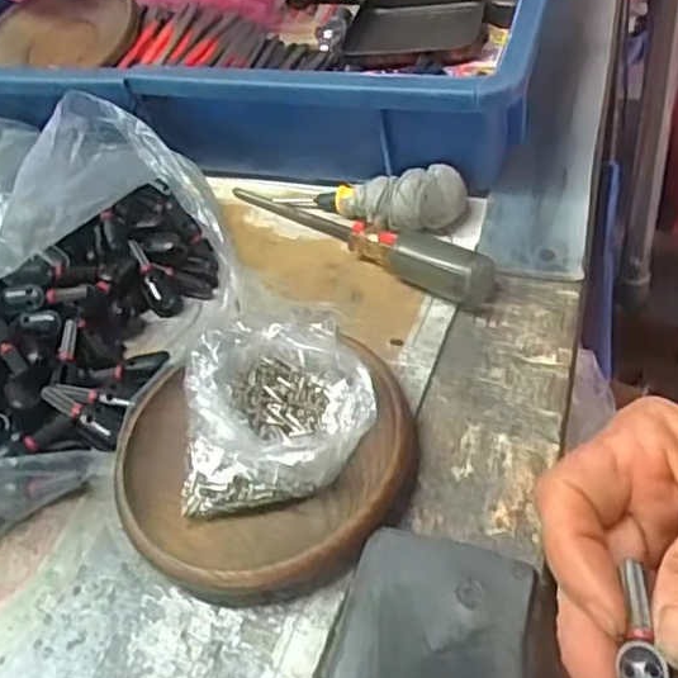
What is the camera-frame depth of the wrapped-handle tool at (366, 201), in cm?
40.1
